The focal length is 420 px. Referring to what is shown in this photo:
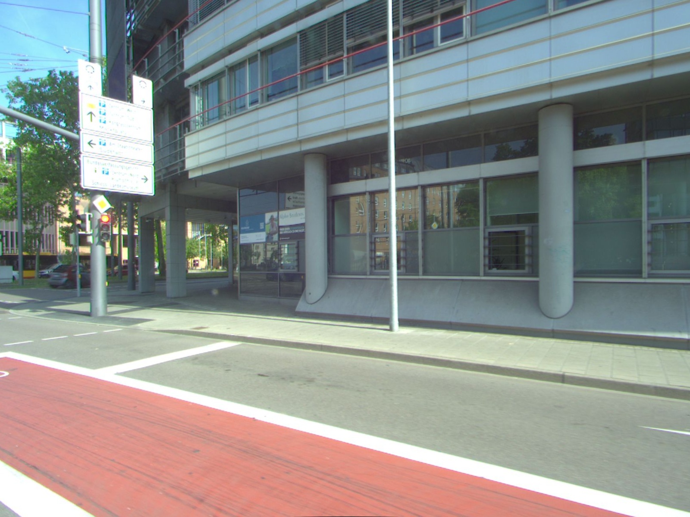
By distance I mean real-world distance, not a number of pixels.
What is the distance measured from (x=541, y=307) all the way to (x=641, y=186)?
2938mm

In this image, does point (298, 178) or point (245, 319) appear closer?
point (245, 319)

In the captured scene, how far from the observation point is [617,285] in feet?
26.4

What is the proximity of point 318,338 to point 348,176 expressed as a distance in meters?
5.12

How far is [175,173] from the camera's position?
17.3 meters

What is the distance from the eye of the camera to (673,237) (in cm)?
795

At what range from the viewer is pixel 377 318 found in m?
10.1

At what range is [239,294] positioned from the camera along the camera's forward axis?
19.3m

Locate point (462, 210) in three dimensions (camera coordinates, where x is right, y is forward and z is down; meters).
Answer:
(3.77, 13.63, -1.47)

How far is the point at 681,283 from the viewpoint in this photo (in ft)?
24.6

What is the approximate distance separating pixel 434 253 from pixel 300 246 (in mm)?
5247

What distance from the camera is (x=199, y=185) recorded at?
56.0 ft

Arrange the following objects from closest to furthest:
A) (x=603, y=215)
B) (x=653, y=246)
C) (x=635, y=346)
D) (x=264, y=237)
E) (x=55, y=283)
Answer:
(x=635, y=346) → (x=653, y=246) → (x=603, y=215) → (x=264, y=237) → (x=55, y=283)

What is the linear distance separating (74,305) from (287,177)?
395 inches

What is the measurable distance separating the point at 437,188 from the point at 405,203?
946 mm

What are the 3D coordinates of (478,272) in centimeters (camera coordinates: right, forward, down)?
(307, 971, 31)

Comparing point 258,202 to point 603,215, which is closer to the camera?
point 603,215

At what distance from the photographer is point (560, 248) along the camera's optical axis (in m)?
8.03

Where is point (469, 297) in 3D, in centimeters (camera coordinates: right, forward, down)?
(274, 931, 83)

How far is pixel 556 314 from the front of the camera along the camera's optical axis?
8.03 meters

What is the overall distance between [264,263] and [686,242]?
12.0 metres

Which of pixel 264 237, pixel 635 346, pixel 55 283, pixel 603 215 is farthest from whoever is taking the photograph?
pixel 55 283

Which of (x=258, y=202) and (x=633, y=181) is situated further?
(x=258, y=202)
